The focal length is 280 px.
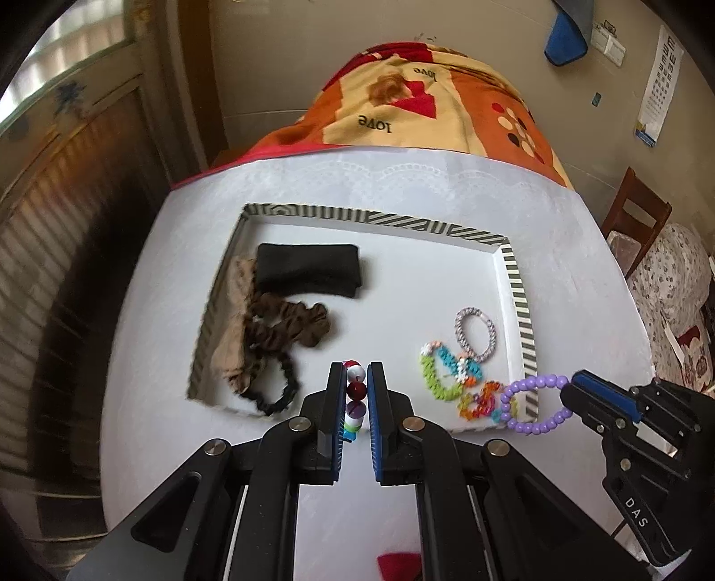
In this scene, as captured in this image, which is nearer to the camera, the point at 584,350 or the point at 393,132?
the point at 584,350

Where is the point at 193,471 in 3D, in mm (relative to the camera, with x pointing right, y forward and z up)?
(-43, 52, -45)

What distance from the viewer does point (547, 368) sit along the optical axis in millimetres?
277

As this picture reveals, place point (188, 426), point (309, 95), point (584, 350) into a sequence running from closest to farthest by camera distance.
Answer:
1. point (188, 426)
2. point (584, 350)
3. point (309, 95)

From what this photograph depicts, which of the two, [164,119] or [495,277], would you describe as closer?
[495,277]

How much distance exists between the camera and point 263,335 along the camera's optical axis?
9.29 inches

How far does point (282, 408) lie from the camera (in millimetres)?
222

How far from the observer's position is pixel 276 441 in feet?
0.23

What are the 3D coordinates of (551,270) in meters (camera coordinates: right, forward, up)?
(0.307, 0.355, 0.047)

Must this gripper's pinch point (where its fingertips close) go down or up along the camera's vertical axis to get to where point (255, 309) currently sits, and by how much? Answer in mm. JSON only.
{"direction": "up", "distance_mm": 26}

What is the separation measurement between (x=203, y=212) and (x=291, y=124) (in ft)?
1.42

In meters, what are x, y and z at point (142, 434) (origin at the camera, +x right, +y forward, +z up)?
(-0.225, 0.195, -0.141)

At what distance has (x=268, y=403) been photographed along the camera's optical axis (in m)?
0.23

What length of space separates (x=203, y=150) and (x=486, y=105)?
66.6cm

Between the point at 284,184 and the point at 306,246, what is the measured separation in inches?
4.69

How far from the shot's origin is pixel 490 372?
266mm

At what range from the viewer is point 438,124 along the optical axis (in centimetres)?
36.8

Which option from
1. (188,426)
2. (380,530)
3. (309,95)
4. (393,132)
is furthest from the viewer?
(309,95)

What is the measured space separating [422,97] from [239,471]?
0.53 meters

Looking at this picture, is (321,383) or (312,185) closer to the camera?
(321,383)

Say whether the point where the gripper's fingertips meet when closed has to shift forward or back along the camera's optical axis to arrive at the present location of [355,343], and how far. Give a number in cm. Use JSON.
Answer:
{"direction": "forward", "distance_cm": 13.9}

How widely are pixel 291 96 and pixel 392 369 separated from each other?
65.8 cm

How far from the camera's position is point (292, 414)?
23.1 centimetres

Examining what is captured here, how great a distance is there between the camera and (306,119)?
40.9 centimetres

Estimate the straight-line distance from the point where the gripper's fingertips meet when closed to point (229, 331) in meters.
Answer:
0.15

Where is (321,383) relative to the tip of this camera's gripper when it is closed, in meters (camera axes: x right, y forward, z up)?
(-0.033, 0.119, -0.044)

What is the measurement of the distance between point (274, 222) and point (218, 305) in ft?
0.42
